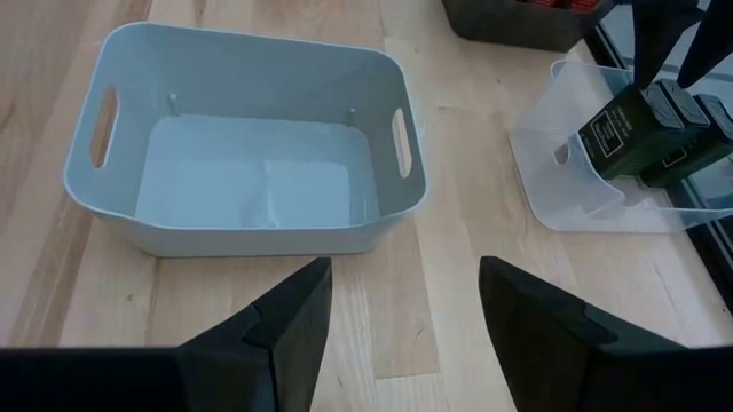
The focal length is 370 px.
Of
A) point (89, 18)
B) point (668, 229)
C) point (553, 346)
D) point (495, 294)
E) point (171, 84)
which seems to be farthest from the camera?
point (668, 229)

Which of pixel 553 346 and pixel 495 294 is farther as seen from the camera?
pixel 495 294

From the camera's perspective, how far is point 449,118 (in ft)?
1.238

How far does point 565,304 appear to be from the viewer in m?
0.073

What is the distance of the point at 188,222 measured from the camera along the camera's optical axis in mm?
263

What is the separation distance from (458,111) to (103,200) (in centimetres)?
31.6

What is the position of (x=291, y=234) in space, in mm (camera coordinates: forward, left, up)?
(227, 48, -16)

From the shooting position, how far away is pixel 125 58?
235 millimetres

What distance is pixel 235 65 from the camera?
0.271 meters

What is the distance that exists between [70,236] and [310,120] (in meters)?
0.195

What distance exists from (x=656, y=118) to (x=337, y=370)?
327mm

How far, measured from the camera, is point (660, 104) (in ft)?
1.047

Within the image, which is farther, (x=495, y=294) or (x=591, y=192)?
(x=591, y=192)

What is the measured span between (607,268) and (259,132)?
1.091 feet

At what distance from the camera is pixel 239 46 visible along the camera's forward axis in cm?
25.9

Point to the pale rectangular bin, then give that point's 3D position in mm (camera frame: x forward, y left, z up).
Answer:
(247,136), at (308, 101, 59)

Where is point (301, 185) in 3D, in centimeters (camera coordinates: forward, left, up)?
(29.9, 5.4, 1.7)

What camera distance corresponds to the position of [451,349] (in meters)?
0.265
